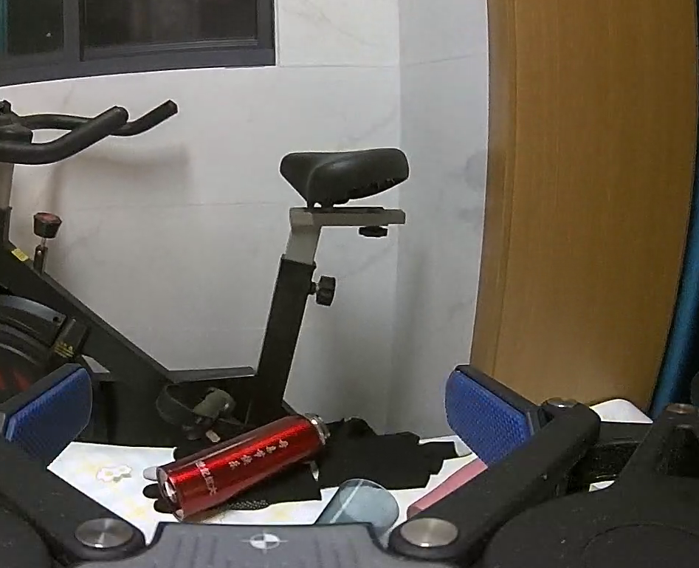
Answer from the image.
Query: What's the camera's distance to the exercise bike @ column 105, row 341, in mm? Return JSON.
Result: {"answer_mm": 971}
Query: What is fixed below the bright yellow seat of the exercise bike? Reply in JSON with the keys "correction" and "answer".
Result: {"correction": "The seat is black, not bright yellow.", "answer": "A metal bracket on a seat post"}
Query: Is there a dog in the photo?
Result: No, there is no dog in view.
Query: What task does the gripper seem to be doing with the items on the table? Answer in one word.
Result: Grasping
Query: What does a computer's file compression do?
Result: It makes files take up less storage space by encoding their data more efficiently.
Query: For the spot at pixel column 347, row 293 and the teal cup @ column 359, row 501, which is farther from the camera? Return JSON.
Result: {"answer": "spot at pixel column 347, row 293"}
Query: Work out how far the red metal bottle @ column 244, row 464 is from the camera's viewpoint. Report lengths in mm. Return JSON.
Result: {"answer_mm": 562}
